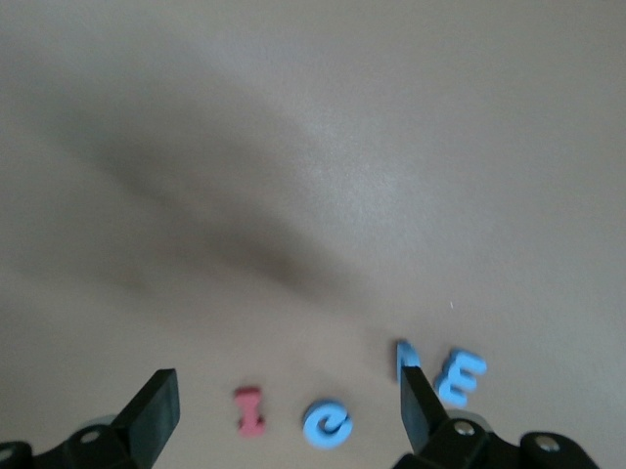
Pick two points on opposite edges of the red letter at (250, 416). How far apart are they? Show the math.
True size ≈ 3.5 cm
Opposite edges: (247, 386), (252, 436)
Size in pixels = √((252 − 247)² + (436 − 386)²) = 50 px
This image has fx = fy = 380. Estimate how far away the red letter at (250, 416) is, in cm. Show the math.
Depth = focal length × true size ÷ size in pixels = 380 × 3.5 ÷ 50 = 26.6 cm
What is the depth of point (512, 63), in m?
0.225
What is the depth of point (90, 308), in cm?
24.1
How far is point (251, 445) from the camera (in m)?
0.271
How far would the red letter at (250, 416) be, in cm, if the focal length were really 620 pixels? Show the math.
Depth = focal length × true size ÷ size in pixels = 620 × 3.5 ÷ 50 = 43.4 cm
